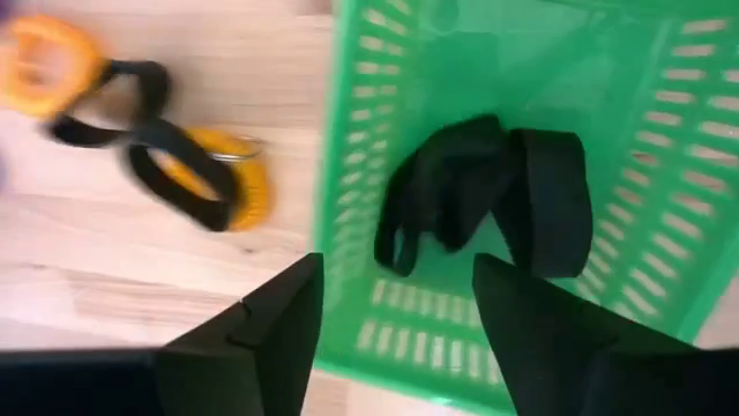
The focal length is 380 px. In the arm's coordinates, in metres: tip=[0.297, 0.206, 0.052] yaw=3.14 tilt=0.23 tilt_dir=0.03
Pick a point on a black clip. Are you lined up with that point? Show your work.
Black clip: pixel (485, 198)
Going straight down, the gripper lands at: (417, 223)
Gap right in the picture ≈ 0.023 m
Gap up in the picture ≈ 0.012 m
Picture right, in the arm's axes = (cos(yaw), sin(yaw)) = (cos(3.14), sin(3.14)) = (-1.000, 0.002)
Picture up, in the arm's axes = (-sin(yaw), cos(yaw)) = (-0.002, -1.000)
Move = gap right × picture right + gap up × picture up = 0.023 × (-1.000, 0.002) + 0.012 × (-0.002, -1.000) = (-0.023, -0.012) m
Goal = tip + move = (0.297, 0.206) + (-0.023, -0.012) = (0.274, 0.194) m
Length of the move = √((-0.023)² + (-0.012)²) = 0.026 m
Lined up (within 0.02 m)? 0.026 ≥ 0.02, so no
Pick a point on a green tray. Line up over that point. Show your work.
Green tray: pixel (646, 220)
Going straight down, the gripper lands at: (417, 223)
Gap right in the picture ≈ 0.078 m
Gap up in the picture ≈ 0.005 m
Picture right, in the arm's axes = (cos(yaw), sin(yaw)) = (cos(3.14), sin(3.14)) = (-1.000, 0.002)
Picture up, in the arm's axes = (-sin(yaw), cos(yaw)) = (-0.002, -1.000)
Move = gap right × picture right + gap up × picture up = 0.078 × (-1.000, 0.002) + 0.005 × (-0.002, -1.000) = (-0.078, -0.005) m
Goal = tip + move = (0.297, 0.206) + (-0.078, -0.005) = (0.219, 0.201) m
Length of the move = √((-0.078)² + (-0.005)²) = 0.078 m
Already lined up (within 0.02 m)? 0.078 ≥ 0.02, so no
